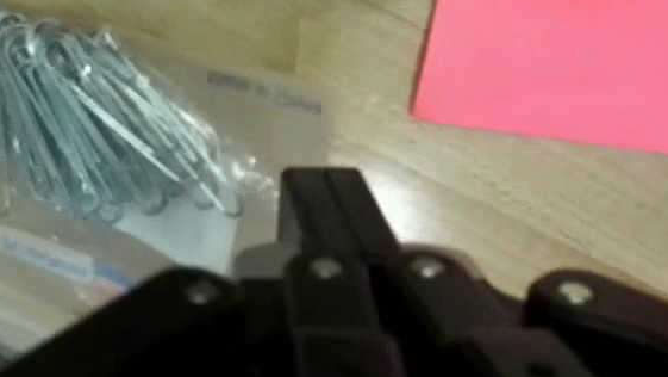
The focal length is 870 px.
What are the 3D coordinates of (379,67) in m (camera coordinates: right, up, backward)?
(0.011, 0.030, -0.217)

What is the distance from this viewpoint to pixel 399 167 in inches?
9.01

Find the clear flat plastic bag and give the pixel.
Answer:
(169, 230)

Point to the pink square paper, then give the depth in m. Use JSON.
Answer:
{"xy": [634, 51], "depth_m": 0.219}

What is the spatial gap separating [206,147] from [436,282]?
10.5 cm

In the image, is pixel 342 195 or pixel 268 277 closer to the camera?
pixel 268 277

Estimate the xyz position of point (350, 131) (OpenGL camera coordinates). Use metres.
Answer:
(0.004, 0.014, -0.224)

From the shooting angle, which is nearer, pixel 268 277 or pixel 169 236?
pixel 268 277

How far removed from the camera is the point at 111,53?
208mm

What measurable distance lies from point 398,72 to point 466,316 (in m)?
0.109

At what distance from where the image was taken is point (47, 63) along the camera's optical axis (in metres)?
0.204

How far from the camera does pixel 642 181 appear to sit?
0.235m

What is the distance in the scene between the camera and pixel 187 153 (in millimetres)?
219

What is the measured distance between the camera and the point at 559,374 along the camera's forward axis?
10.4 centimetres

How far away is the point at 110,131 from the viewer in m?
0.213

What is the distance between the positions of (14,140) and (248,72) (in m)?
0.063

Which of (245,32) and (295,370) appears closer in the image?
(295,370)

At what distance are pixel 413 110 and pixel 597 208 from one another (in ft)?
0.177

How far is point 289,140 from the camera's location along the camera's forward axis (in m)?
0.224
